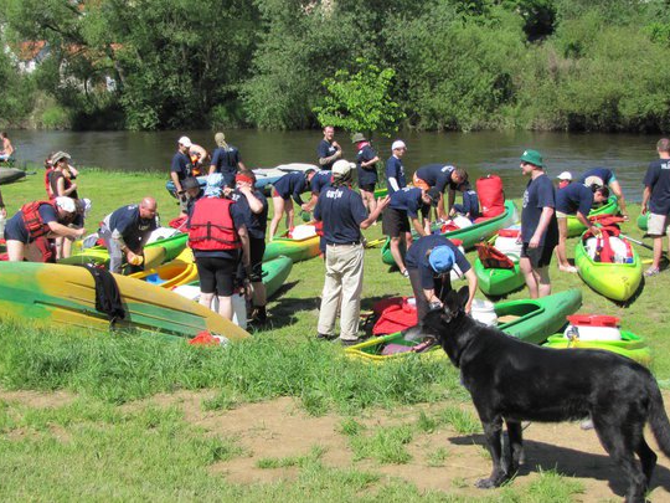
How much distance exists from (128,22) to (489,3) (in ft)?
72.7

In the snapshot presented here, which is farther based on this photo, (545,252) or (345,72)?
(345,72)

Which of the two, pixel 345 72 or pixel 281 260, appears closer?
pixel 281 260

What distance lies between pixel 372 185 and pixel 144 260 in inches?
188

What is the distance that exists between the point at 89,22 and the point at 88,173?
2508cm

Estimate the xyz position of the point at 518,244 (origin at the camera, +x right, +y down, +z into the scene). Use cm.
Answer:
(228, -9, 1074)

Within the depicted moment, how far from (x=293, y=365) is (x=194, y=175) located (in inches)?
376

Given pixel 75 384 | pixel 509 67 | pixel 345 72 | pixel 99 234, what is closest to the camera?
pixel 75 384

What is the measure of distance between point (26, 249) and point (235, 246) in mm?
2519

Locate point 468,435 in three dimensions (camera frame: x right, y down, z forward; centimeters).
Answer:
(84, 116, 542)

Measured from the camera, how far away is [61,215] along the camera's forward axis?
29.5 ft

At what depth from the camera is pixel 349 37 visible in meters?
35.4

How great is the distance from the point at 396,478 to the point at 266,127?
39696 mm

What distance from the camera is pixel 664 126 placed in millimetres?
35716

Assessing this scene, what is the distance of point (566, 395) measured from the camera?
4.42 m

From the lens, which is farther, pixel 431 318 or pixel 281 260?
pixel 281 260

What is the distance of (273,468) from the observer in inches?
199

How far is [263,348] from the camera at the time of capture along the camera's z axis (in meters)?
7.06

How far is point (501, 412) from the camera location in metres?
4.66

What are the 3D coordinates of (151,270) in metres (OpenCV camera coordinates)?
(-2.36, 0.24, 11.09)

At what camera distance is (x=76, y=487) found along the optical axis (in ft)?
15.0

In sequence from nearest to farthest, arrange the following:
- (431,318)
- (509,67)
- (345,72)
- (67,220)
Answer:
(431,318)
(67,220)
(345,72)
(509,67)

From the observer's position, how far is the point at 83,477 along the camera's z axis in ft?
15.6
